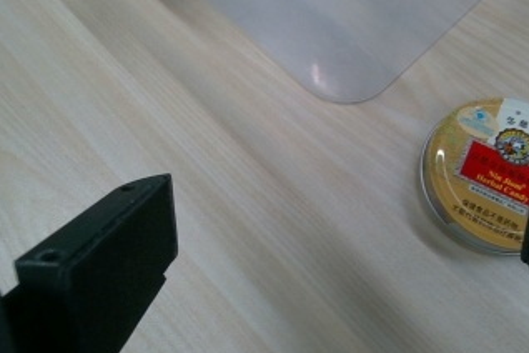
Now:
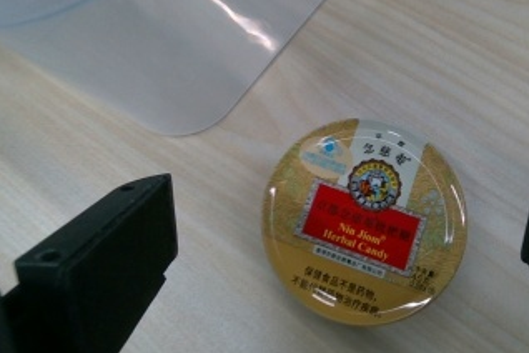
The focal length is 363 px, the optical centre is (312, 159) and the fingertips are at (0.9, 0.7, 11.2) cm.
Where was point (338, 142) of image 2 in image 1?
[487, 112]
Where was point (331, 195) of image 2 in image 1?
[482, 150]
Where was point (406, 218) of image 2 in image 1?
out of view
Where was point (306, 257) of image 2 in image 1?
[464, 192]
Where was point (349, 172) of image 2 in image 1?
[496, 135]
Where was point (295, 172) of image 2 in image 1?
[454, 129]
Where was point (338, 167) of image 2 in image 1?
[487, 130]
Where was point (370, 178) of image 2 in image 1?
[512, 142]
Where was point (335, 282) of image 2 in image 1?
[486, 213]
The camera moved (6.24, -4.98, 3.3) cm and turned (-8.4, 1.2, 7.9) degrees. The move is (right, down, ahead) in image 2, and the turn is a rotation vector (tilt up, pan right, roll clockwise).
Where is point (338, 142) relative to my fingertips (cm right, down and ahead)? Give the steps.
Same point in image 1: (487, 112)
Lens distortion: small
With the camera's turn undone = (487, 112) rotated by (8.4, -1.2, -7.9) degrees = (472, 33)
Parallax in x = 472 - 338 = 134 px
Pixels from centre = 472 - 312 = 160 px
Depth = (focal length * move right - pixels from centre * move ahead) / parallax = (363 * 6.24 - 160 * 3.3) / 134 = (2265.12 - 528) / 134 = 1737.12 / 134 = 13.0 cm
Right of the camera = (x - centre x) * depth / focal length = (338 - 312) * 13.0 / 363 = 0.9 cm
Down from the camera = (y - centre y) * depth / focal length = (142 - 159) * 13.0 / 363 = -0.6 cm
From the fingertips = (right, down, depth) - fingertips = (0.9, -0.6, 13.0) - (0.9, 0.7, 11.2) = (0.0, -1.3, 1.8) cm
Between the fingers? no
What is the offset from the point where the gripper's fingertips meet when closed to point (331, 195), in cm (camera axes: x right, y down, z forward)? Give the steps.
Same point in image 1: (482, 150)
Lens distortion: small
With the camera's turn undone = (482, 150) rotated by (8.4, -1.2, -7.9) degrees = (469, 73)
Parallax in x = 469 - 331 = 138 px
Pixels from centre = 469 - 312 = 157 px
Depth = (focal length * move right - pixels from centre * move ahead) / parallax = (363 * 6.24 - 157 * 3.3) / 138 = (2265.12 - 518.1) / 138 = 1747.02 / 138 = 12.7 cm
Right of the camera = (x - centre x) * depth / focal length = (331 - 312) * 12.7 / 363 = 0.7 cm
Down from the camera = (y - centre y) * depth / focal length = (195 - 159) * 12.7 / 363 = 1.3 cm
From the fingertips = (right, down, depth) - fingertips = (0.7, 1.3, 12.7) - (0.9, 0.7, 11.2) = (-0.2, 0.6, 1.5) cm
Between the fingers? maybe
